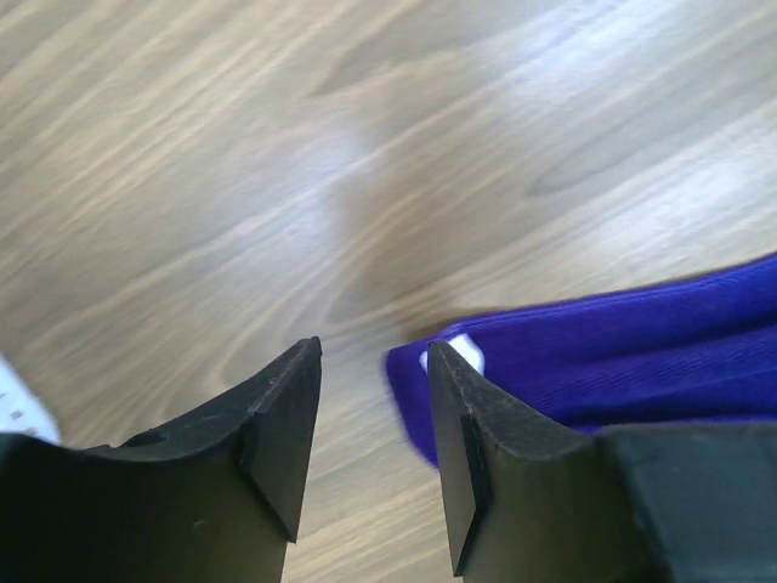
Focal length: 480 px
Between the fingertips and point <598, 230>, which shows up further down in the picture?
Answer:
The fingertips.
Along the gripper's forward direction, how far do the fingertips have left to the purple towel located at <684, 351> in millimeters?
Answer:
24 millimeters.
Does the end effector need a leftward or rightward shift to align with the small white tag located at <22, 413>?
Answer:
Left.
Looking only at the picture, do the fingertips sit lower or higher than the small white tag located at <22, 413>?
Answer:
Higher.
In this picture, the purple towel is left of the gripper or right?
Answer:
Right.
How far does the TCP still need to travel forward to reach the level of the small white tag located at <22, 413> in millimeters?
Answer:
11 millimeters.
